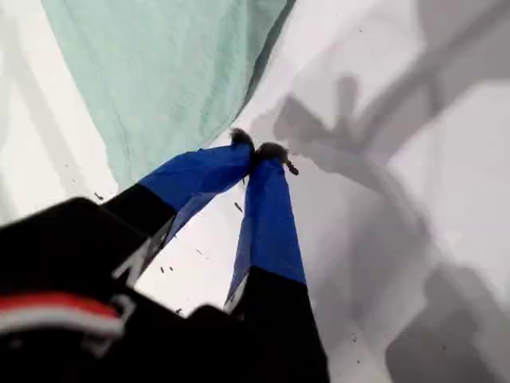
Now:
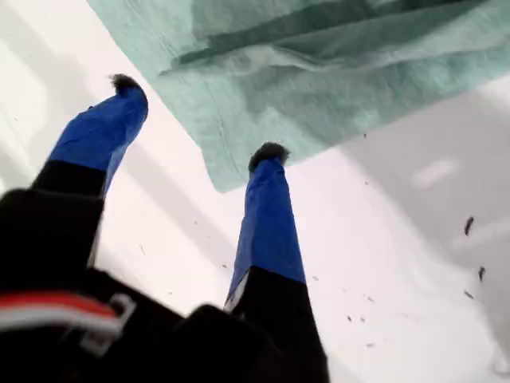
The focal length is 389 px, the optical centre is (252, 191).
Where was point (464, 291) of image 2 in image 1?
hidden
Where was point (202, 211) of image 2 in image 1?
[73, 165]
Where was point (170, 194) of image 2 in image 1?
[54, 146]
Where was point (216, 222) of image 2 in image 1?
[82, 177]
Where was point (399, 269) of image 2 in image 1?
[208, 225]
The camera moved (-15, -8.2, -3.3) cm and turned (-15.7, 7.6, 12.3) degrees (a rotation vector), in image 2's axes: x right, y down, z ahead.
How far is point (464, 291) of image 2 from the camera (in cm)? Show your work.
Match in image 1: hidden, so can't triangulate
Depth by eye ≈ 23.7 cm
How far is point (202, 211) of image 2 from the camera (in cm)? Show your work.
Match in image 1: (73, 165)
Lens distortion: small
Corrected for the turn = (73, 165) rotated by (15.7, -7.6, -12.3) degrees = (-18, 98)
Parallax in x = -18 - 202 = -220 px
Pixels from centre = -18 - 252 = -270 px
Depth = (focal length · move right - pixels from centre · move ahead) / parallax = (389 · (-15) - (-270) · (-3.3)) / (-220) = (-5835 - 891) / (-220) = -6726 / (-220) = 30.6 cm
